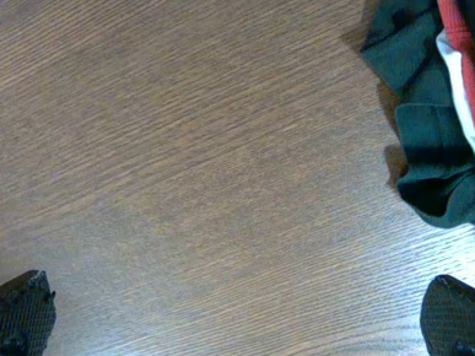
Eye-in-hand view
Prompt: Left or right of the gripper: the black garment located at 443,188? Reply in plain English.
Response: To grasp the black garment located at 443,188, the jaws have to slide right.

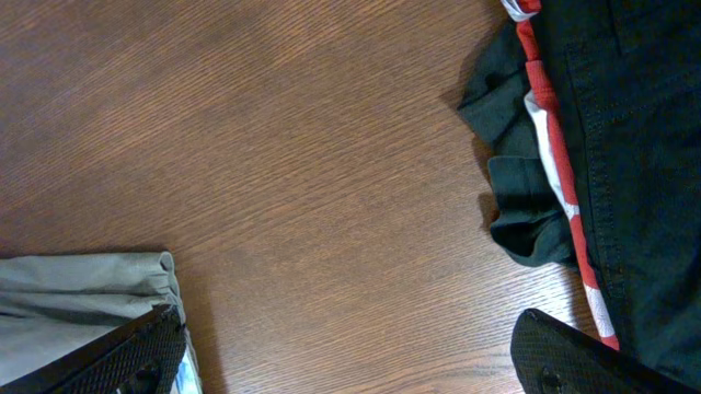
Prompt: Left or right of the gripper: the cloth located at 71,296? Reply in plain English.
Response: To grasp the cloth located at 71,296, the jaws have to slide left.

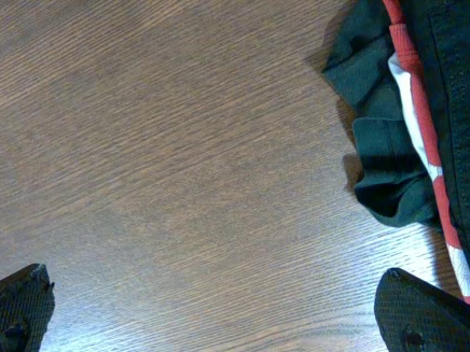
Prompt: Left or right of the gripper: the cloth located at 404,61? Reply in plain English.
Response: To grasp the cloth located at 404,61, the jaws have to slide right.

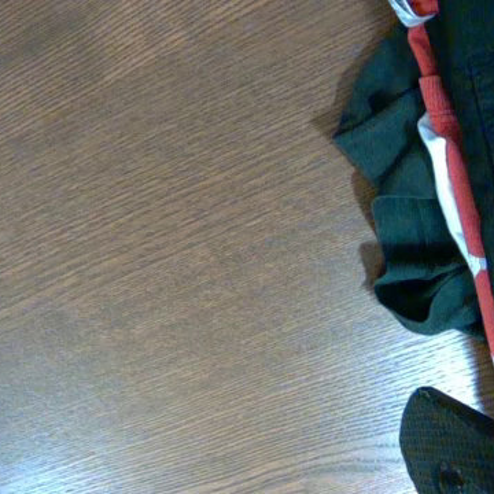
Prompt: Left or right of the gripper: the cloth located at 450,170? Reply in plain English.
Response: To grasp the cloth located at 450,170, the jaws have to slide right.

